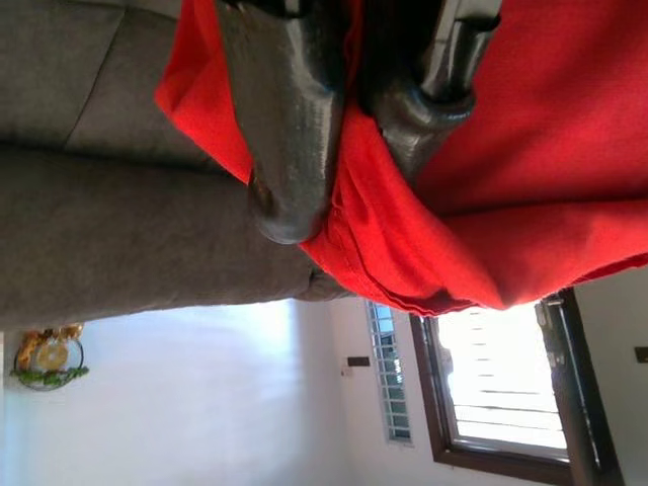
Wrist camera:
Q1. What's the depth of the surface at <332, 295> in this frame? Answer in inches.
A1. 33.7 inches

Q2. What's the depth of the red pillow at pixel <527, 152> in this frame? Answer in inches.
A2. 3.7 inches

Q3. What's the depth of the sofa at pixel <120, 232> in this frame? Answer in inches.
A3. 20.1 inches

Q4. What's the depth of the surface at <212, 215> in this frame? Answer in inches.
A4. 23.6 inches

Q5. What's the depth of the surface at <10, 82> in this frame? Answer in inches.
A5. 17.3 inches

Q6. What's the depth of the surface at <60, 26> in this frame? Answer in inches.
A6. 17.8 inches

